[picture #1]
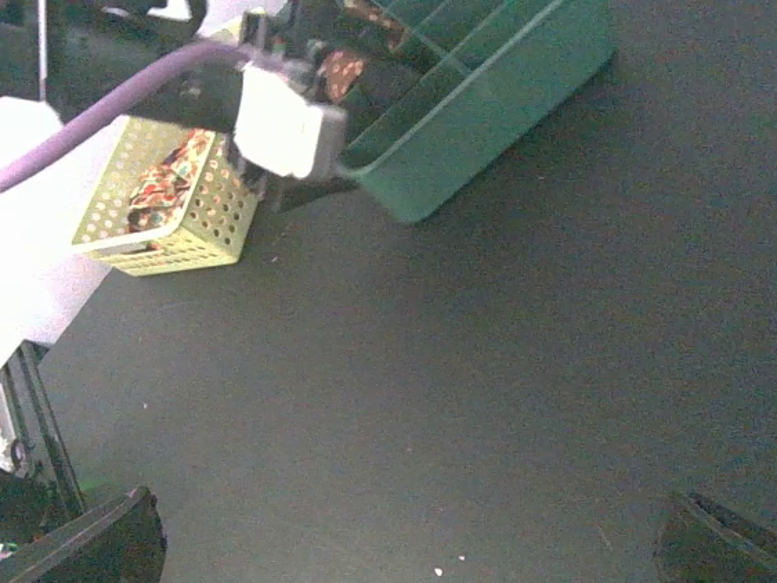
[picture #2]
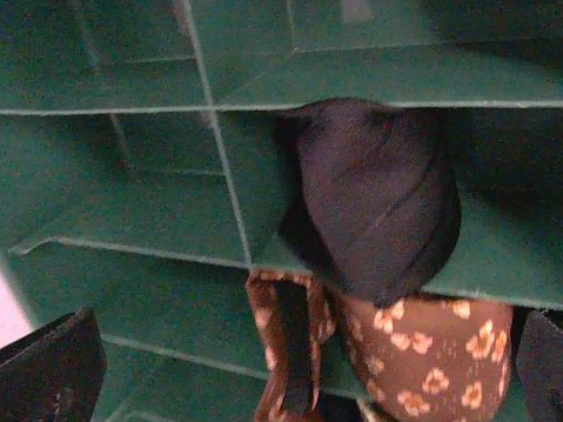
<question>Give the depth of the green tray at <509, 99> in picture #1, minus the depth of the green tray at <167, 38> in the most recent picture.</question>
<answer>190 millimetres</answer>
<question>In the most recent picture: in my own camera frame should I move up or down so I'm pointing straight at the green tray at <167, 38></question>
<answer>Up</answer>
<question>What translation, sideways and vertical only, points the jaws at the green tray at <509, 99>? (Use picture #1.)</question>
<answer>76 millimetres to the right and 54 millimetres up</answer>
